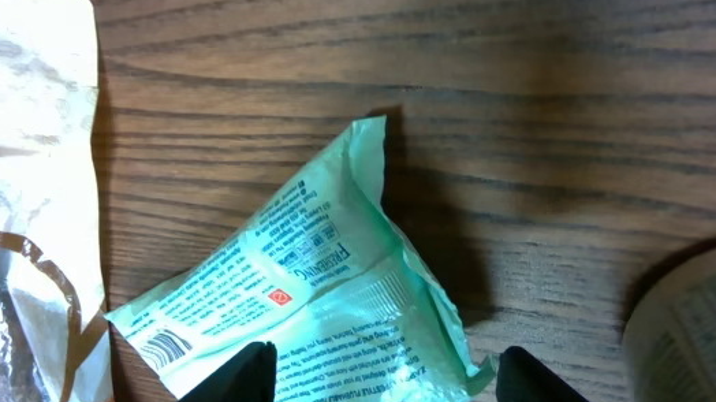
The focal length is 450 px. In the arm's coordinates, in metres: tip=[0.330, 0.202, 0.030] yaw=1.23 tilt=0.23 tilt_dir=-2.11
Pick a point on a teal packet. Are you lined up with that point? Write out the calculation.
Teal packet: at (316, 283)
Going straight down, the gripper lands at: (402, 328)
Error right in the picture ≈ -0.024 m
Error up in the picture ≈ 0.007 m
Picture right, in the arm's axes = (cos(yaw), sin(yaw)) = (cos(1.23), sin(1.23)) = (0.334, 0.942)
Picture up, in the arm's axes = (-sin(yaw), cos(yaw)) = (-0.942, 0.334)
Move = error right × picture right + error up × picture up = -0.024 × (0.334, 0.942) + 0.007 × (-0.942, 0.334) = (-0.015, -0.020) m
Goal = tip + move = (0.330, 0.202) + (-0.015, -0.020) = (0.315, 0.182) m
Length of the move = √((-0.015)² + (-0.020)²) = 0.025 m
Lined up (within 0.02 m)? 0.025 ≥ 0.02, so no
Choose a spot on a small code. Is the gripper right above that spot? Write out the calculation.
Small code: at (167, 347)
Going straight down, the gripper lands at: (402, 328)
Error right in the picture ≈ -0.080 m
Error up in the picture ≈ -0.029 m
Picture right, in the arm's axes = (cos(yaw), sin(yaw)) = (cos(1.23), sin(1.23)) = (0.334, 0.942)
Picture up, in the arm's axes = (-sin(yaw), cos(yaw)) = (-0.942, 0.334)
Move = error right × picture right + error up × picture up = -0.080 × (0.334, 0.942) + (-0.029) × (-0.942, 0.334) = (0.001, -0.085) m
Goal = tip + move = (0.330, 0.202) + (0.001, -0.085) = (0.331, 0.117) m
Length of the move = √(0.001² + (-0.085)²) = 0.085 m
Lined up (within 0.02 m)? 0.085 ≥ 0.02, so no
